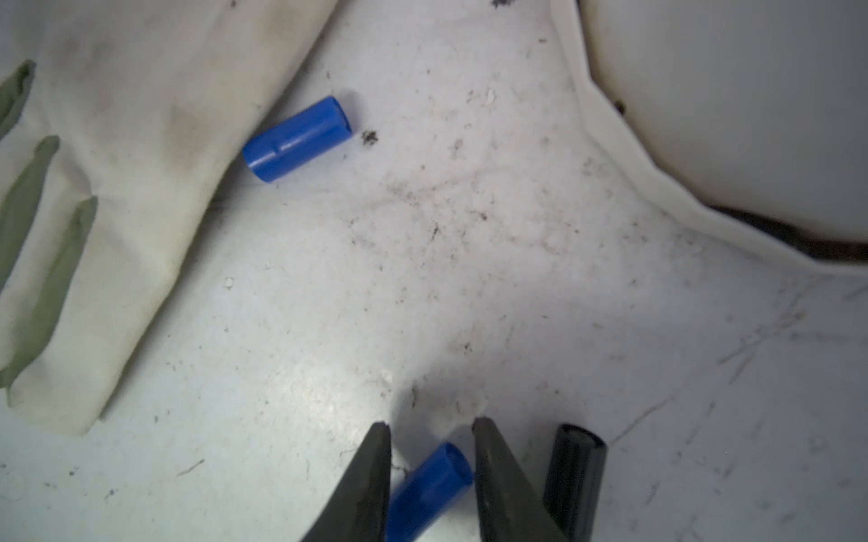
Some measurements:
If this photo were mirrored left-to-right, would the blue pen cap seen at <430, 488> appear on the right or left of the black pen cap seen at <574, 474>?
Right

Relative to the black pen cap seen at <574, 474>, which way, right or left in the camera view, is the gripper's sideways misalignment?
Left

